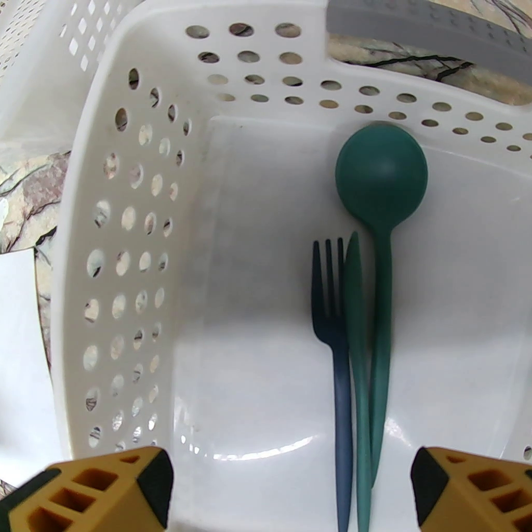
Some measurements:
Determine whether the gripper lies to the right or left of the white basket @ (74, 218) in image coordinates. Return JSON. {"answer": "right"}
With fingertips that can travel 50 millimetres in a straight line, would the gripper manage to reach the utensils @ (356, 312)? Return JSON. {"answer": false}
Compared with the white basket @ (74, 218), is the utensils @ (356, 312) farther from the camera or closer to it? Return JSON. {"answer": "farther"}
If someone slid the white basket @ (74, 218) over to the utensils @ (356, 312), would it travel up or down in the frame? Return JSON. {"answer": "down"}
